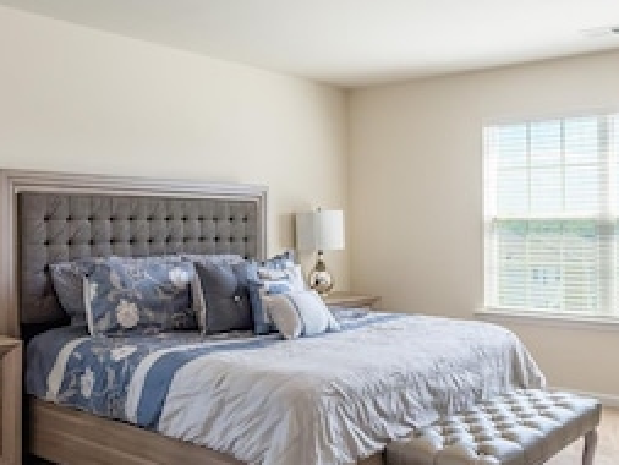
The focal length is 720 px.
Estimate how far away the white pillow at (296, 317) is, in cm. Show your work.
Endpoints: (266, 315), (334, 315)
Real size ≈ 35.0 cm
Size in the image = 334 - 266 = 68 px
Depth = focal length × real size / size in the image = 720 × 35.0 / 68 = 370.6 cm
